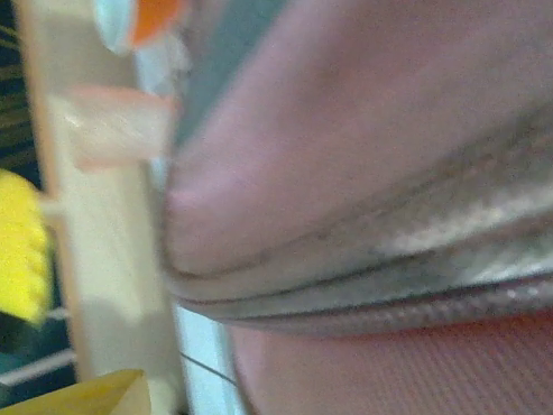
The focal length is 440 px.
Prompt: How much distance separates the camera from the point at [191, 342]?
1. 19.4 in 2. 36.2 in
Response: 1

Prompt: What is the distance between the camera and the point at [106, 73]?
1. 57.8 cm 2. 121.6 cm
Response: 1

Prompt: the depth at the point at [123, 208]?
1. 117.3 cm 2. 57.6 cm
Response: 2

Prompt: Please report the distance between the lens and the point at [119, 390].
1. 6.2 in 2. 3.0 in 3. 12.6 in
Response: 2

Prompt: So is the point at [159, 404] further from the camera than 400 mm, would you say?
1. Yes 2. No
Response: 1

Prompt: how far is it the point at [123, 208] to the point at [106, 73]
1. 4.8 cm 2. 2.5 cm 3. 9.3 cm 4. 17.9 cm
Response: 4

